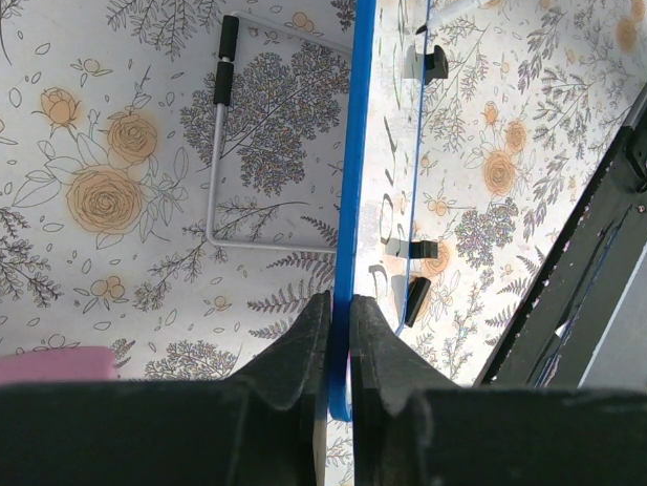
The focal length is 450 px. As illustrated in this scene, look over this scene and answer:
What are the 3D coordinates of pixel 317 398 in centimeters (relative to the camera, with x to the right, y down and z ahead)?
(-0.1, 2.2, 6.4)

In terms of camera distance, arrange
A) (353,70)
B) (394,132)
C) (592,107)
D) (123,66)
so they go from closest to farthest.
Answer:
1. (353,70)
2. (394,132)
3. (123,66)
4. (592,107)

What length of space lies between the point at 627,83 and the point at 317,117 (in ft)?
1.326

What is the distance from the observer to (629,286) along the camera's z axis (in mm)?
516

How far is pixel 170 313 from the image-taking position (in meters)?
0.291

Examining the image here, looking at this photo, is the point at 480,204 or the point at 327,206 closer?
the point at 327,206

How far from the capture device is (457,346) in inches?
15.81

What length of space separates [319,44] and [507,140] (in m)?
0.203

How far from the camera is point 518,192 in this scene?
0.426 metres

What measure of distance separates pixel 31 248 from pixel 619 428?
0.956 feet

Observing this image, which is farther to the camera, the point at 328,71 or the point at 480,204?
the point at 480,204

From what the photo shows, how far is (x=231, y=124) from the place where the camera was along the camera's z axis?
0.988 feet

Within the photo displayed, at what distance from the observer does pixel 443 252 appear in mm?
388

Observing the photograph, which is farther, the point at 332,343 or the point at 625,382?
the point at 625,382

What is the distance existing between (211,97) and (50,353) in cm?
18.0

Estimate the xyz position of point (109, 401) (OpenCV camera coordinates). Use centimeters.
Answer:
(-1.6, 1.2, 3.4)

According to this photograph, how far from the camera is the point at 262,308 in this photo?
0.318m

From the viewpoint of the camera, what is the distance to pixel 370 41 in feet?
0.448

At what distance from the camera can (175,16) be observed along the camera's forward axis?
0.283 m

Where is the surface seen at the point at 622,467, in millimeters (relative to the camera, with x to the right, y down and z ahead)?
(20, 15, 29)

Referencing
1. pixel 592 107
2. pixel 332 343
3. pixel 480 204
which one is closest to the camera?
pixel 332 343

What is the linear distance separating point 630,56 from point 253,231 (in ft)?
1.604
